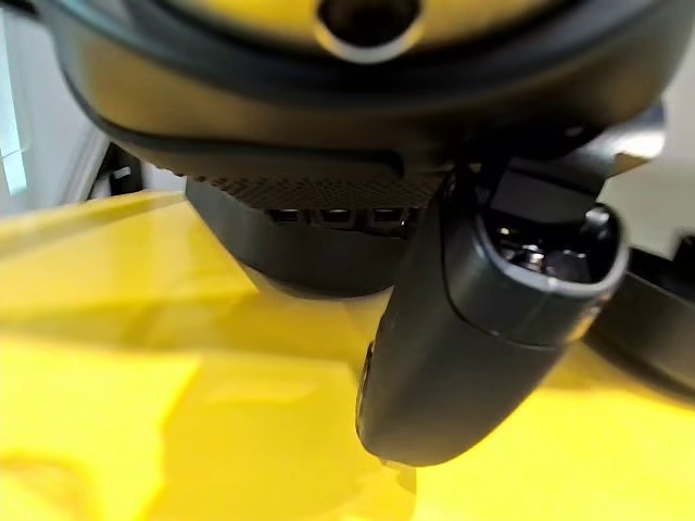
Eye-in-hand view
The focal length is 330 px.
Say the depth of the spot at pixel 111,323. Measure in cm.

13.7 centimeters or so.

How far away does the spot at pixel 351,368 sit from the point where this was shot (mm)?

It's 131 millimeters away.

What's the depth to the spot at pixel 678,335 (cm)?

Depth: 13.3 centimeters.

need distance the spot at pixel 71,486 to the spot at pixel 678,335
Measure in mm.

Straight line: 210 millimeters.

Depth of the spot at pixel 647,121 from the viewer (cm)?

Depth: 5.0 centimeters.

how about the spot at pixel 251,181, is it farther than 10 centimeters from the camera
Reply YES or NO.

NO

